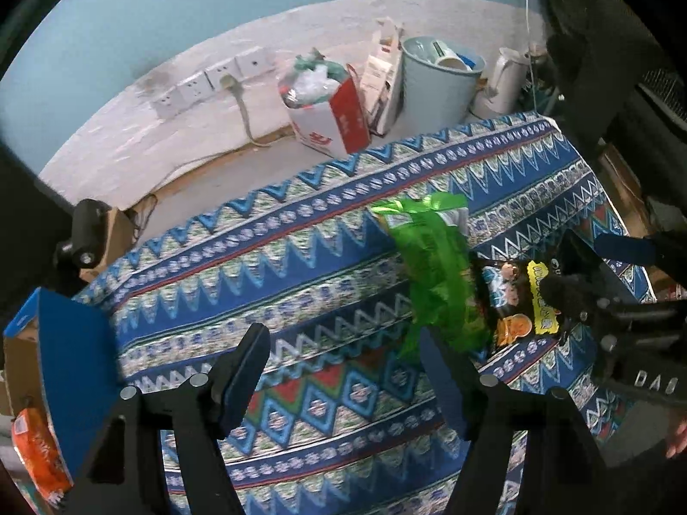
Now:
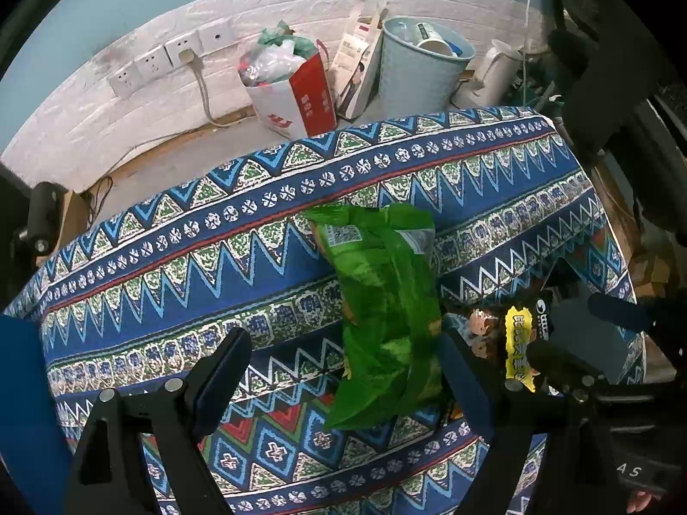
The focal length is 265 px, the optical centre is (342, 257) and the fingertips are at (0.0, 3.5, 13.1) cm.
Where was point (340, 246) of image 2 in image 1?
[397, 227]
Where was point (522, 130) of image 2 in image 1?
[529, 132]
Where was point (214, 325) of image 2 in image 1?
[285, 300]
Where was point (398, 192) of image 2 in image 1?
[441, 186]
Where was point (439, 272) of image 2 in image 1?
[475, 242]
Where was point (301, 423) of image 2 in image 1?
[341, 380]
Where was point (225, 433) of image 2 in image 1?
[274, 394]
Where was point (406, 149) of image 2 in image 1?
[443, 155]
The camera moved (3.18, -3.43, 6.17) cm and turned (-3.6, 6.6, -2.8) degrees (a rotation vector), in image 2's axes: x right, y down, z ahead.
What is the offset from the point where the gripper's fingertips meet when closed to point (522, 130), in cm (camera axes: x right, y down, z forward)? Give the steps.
Same point in image 1: (529, 132)
Lens distortion: too large to triangulate
Depth ~ 20.4 cm
Right of the camera ~ 18.7 cm
Down from the camera ~ -13.2 cm
Offset = (right, down, depth) - fingertips = (18.7, -13.2, 20.4) - (0.0, 3.5, 13.1) = (18.7, -16.7, 7.3) cm
Would the fingertips close on that exact spot? no
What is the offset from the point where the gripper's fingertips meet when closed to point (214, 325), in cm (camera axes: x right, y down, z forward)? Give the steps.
Same point in image 1: (285, 300)
Lens distortion: too large to triangulate
Depth ~ 16.0 cm
Right of the camera ~ -8.7 cm
Down from the camera ~ 4.6 cm
Offset = (right, down, depth) - fingertips = (-8.7, 4.6, 16.0) - (0.0, 3.5, 13.1) = (-8.7, 1.1, 2.9) cm
Would the fingertips close on that exact spot? no
